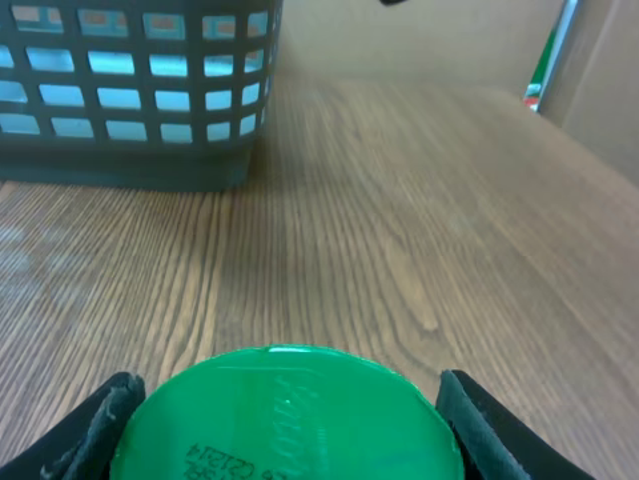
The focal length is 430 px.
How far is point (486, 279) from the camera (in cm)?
27.7
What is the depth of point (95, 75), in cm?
26.2
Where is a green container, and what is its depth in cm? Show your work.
Location: (289, 412)
Endpoints: (136, 412), (435, 412)
Size in pixels = 435 − 136 = 299 px
Physical size ≈ 5.6 cm
Distance = focal length × physical size ÷ size in pixels = 430 × 5.6 ÷ 299 = 8.1 cm
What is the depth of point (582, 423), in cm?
19.8
